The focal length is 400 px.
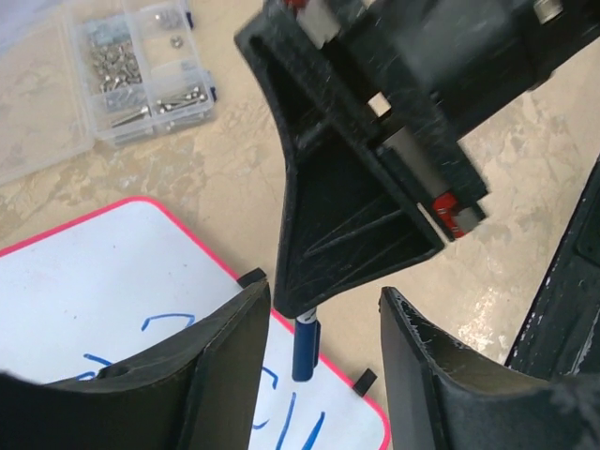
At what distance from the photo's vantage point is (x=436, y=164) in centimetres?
12.0

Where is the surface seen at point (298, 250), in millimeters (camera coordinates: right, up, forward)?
(0, -10, 164)

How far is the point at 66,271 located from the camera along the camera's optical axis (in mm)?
359

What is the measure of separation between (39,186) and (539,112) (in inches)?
23.83

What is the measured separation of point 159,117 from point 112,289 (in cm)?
19.9

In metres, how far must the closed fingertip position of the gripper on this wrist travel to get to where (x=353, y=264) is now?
0.023

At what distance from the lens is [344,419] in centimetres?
35.1

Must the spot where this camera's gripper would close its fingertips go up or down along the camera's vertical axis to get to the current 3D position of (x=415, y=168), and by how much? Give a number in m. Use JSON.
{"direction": "up", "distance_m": 0.044}

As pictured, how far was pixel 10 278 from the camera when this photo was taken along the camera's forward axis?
34.1 centimetres

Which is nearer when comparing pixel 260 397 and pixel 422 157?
pixel 422 157

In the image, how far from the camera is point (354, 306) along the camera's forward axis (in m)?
0.424

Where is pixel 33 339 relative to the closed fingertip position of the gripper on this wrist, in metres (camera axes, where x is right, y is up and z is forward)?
(-0.204, -0.059, 0.169)

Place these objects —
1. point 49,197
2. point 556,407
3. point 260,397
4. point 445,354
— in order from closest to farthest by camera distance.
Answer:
point 556,407
point 445,354
point 260,397
point 49,197

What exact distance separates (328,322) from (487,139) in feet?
0.963

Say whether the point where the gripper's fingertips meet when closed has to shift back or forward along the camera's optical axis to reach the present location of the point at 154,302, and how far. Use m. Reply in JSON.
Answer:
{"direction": "forward", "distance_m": 0.219}

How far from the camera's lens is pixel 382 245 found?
0.516 feet

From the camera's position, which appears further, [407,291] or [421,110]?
[407,291]

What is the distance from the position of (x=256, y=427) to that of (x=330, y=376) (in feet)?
0.272

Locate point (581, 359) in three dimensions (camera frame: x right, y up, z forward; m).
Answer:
(0.293, -0.140, 0.384)

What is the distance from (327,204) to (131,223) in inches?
12.31

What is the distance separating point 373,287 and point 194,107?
28.3 cm

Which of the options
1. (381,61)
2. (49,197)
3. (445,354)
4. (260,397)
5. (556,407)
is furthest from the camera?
(49,197)

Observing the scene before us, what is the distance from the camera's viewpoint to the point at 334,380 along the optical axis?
37.2 centimetres

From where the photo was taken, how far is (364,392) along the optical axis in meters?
0.368

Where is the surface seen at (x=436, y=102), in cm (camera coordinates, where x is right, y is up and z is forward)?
(4.2, 3.8, 12.0)

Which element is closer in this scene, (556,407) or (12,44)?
(556,407)

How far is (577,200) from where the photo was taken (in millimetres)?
444
